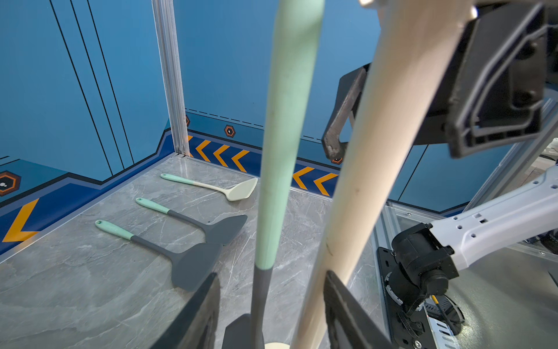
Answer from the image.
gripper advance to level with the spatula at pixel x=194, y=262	20.5cm
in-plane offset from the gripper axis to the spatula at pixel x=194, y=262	left by 15.4cm; down by 23.6cm
